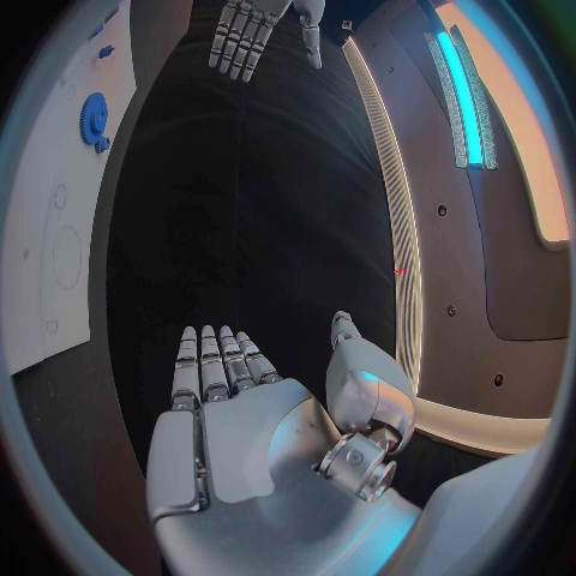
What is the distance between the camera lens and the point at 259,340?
24.59 inches
